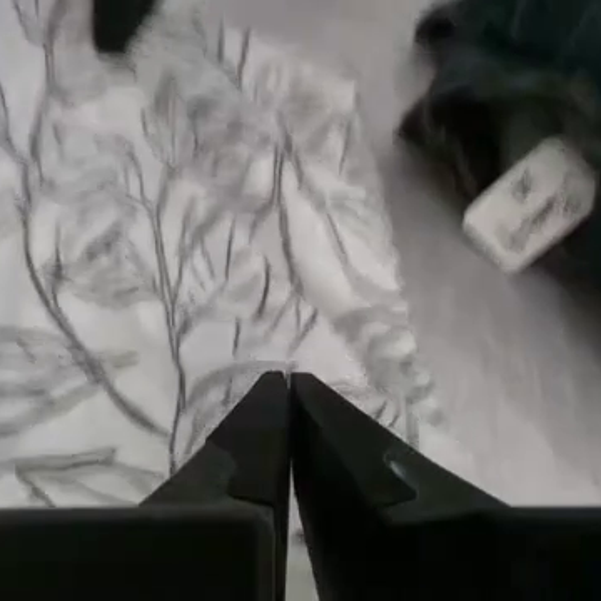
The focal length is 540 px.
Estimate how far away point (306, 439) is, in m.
0.09
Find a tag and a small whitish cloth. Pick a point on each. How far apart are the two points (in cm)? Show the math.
Tag: pixel (538, 202), depth ≈ 23.4 cm
Small whitish cloth: pixel (40, 236), depth ≈ 21.4 cm
Offset across the image ≈ 21.0 cm
Depth offset = 23.4 − 21.4 = 2.0 cm
Distance = √(offset across the image² + depth offset²) = √(21.0² + 2.0²) = 21.1 cm
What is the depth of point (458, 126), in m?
0.24
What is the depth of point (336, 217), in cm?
24.7
